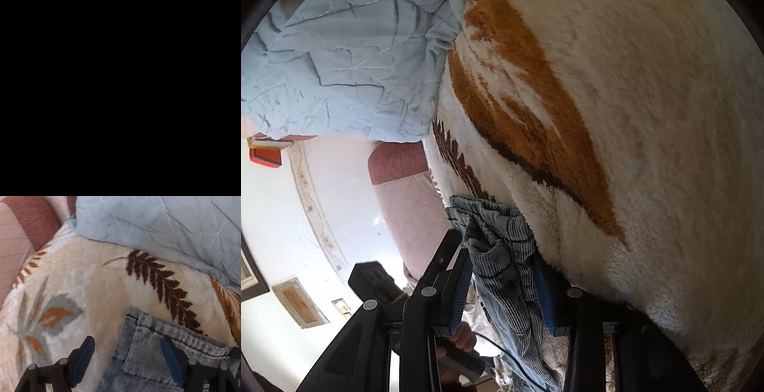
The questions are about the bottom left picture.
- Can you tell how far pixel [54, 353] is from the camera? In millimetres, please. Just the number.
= 115
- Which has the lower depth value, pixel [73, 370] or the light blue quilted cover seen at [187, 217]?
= pixel [73, 370]
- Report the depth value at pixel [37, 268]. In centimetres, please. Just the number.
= 17.9
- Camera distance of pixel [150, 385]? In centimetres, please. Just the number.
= 9.5
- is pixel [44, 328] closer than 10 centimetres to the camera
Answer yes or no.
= no
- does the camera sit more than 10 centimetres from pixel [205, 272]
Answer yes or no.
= yes
